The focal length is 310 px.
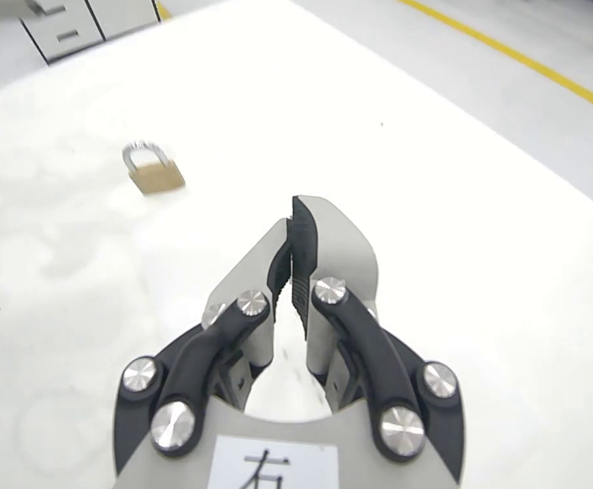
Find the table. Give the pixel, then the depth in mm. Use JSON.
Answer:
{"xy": [441, 200], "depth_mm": 291}

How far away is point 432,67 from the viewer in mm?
1641

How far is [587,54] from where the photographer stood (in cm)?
166.4

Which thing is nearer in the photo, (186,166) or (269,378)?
(269,378)

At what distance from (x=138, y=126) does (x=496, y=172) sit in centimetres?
40.6

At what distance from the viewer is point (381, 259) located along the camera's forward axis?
0.872ft

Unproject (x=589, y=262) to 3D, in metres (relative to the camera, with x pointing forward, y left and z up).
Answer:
(0.257, -0.241, -0.015)

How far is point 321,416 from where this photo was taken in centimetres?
21.2

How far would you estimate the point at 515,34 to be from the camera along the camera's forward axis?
178.0cm

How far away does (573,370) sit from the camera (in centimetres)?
22.1

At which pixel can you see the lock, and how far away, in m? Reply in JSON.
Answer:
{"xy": [155, 171], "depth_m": 0.288}

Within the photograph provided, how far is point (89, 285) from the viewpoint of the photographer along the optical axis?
26.6cm

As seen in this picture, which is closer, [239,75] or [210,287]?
[210,287]

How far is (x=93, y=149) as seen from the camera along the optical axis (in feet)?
1.143

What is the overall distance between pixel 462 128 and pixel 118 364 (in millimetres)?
400

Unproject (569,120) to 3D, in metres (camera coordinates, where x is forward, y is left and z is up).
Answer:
(1.407, -1.286, 0.579)

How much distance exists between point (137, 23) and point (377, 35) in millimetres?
1482

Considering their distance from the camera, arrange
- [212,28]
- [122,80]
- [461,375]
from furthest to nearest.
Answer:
1. [212,28]
2. [122,80]
3. [461,375]

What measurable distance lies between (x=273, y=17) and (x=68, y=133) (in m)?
0.364
